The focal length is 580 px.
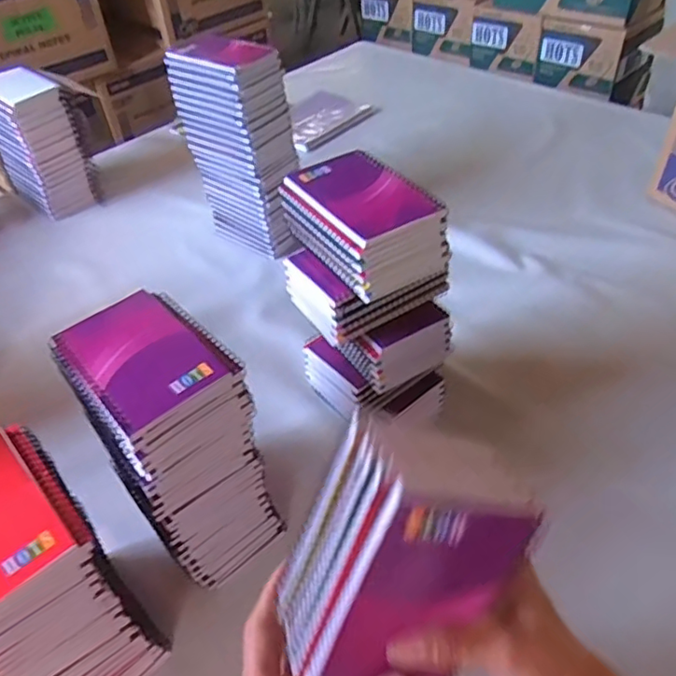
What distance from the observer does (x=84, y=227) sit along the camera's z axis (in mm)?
981

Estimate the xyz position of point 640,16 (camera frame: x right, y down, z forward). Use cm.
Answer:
(77.0, -81.7, 148.0)

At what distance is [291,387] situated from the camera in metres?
0.712

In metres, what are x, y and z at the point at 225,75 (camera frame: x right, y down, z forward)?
(-0.138, -0.323, 0.716)

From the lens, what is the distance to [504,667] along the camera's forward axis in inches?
11.77

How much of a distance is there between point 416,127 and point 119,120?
0.908 meters

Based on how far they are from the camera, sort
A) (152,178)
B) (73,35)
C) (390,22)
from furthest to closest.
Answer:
(390,22)
(73,35)
(152,178)

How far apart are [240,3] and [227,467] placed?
64.78 inches

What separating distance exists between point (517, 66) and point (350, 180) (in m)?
1.554

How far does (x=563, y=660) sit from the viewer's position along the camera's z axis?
30.4 cm

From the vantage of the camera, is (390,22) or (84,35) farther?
(390,22)

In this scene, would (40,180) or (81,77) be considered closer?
(40,180)

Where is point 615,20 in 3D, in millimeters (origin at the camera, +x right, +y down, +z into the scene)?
(731, -837, 1534)

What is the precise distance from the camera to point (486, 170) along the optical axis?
3.729ft

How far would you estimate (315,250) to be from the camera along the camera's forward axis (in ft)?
1.707

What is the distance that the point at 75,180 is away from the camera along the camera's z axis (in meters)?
0.977

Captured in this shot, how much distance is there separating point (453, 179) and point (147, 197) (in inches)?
23.05

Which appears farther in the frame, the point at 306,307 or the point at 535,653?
the point at 306,307

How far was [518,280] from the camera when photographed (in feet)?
2.731

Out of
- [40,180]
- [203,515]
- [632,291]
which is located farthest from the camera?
[40,180]

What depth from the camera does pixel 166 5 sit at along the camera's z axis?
157.6cm

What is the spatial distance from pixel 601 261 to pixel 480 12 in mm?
1290

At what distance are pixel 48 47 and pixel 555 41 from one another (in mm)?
1376
